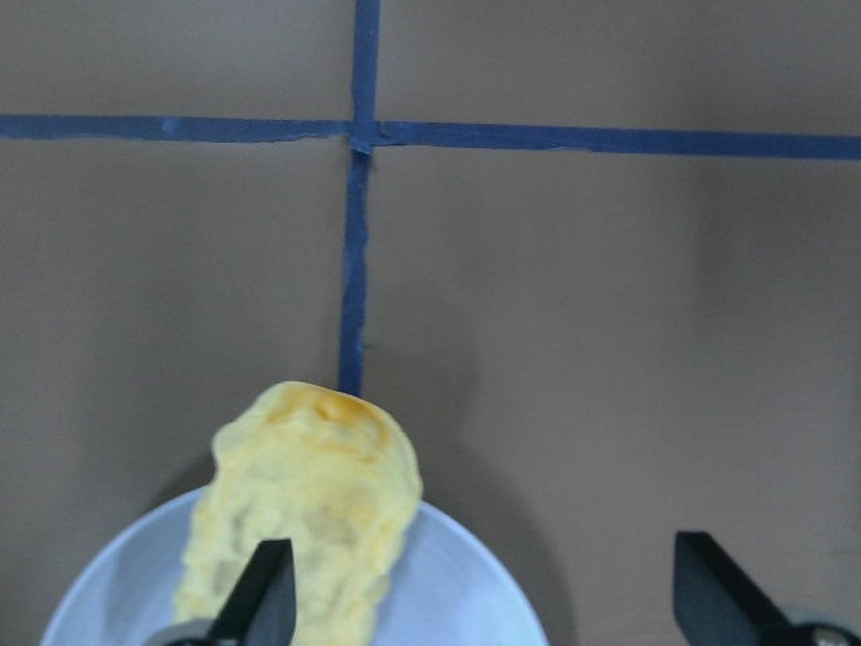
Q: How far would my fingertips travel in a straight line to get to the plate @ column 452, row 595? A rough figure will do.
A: About 10 centimetres straight-line.
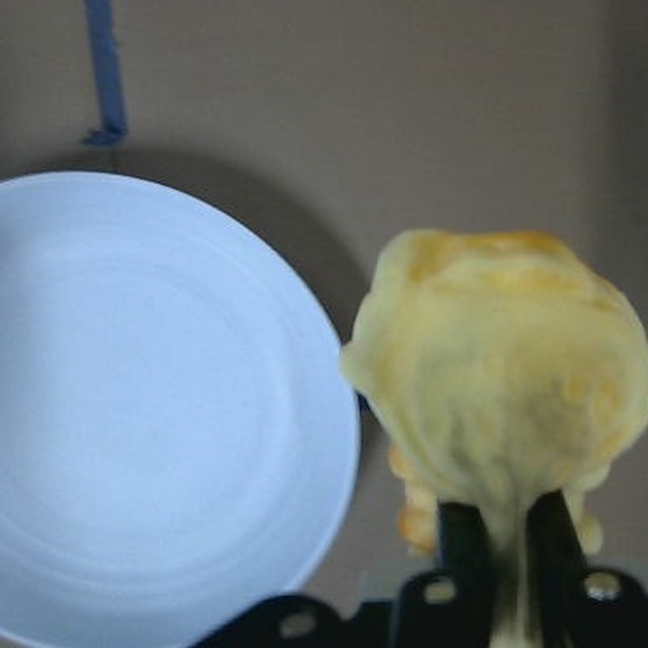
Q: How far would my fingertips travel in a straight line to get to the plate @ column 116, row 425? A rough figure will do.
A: About 22 centimetres straight-line.
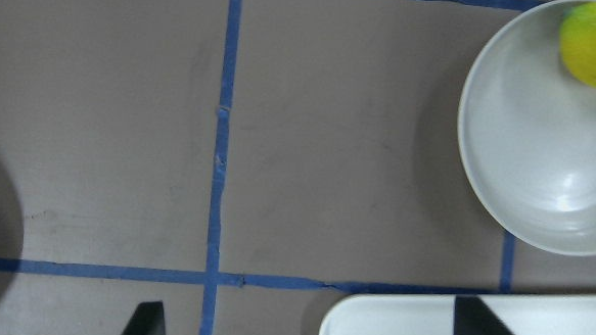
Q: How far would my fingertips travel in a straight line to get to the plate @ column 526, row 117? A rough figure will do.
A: About 31 centimetres straight-line.
